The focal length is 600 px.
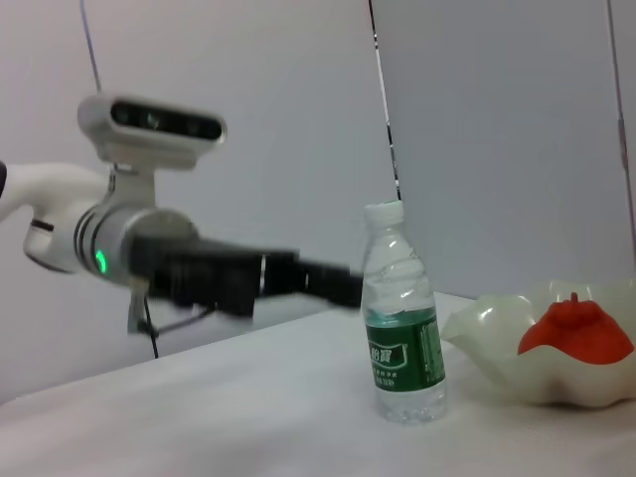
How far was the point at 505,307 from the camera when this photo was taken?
0.602 metres

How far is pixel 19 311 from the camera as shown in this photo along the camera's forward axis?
2.538 feet

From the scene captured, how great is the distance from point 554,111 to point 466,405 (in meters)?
0.329

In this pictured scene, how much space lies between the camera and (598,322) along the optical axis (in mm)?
476

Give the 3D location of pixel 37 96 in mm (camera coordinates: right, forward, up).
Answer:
(-364, 769, 182)

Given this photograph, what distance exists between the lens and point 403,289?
1.548ft

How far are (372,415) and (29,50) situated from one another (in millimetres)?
618

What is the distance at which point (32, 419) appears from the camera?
65.1cm

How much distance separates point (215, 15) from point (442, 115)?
0.341 m

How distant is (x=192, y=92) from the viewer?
2.729 feet

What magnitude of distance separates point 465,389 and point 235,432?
0.207 metres

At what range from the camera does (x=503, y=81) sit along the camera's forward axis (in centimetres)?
69.6

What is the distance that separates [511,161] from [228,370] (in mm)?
413

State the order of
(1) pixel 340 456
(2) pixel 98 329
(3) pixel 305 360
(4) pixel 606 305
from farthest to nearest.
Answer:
(2) pixel 98 329
(3) pixel 305 360
(4) pixel 606 305
(1) pixel 340 456

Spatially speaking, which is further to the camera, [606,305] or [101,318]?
[101,318]

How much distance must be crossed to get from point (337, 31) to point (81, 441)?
25.27 inches

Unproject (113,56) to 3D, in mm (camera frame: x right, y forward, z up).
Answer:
(-277, 798, 242)

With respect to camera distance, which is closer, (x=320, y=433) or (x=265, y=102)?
(x=320, y=433)

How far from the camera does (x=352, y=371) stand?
633 millimetres

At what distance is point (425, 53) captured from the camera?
812 millimetres

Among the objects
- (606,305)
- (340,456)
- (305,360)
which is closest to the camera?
(340,456)

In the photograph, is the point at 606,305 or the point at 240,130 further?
the point at 240,130

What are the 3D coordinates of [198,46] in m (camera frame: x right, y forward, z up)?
(-0.173, 0.830, 0.266)
